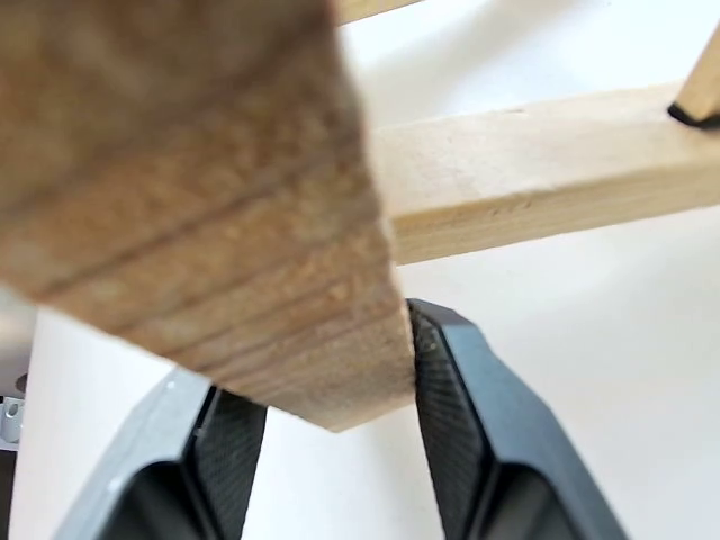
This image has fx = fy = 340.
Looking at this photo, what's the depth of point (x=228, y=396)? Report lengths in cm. It's roughly 6.4cm from the lens.
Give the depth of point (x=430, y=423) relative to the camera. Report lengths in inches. I'd estimate 2.8in.
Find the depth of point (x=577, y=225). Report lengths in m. Roughly 0.090m from the viewpoint.
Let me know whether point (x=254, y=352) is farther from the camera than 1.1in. yes
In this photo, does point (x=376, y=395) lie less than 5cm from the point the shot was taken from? no
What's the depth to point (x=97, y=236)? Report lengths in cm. That's 3.4cm.
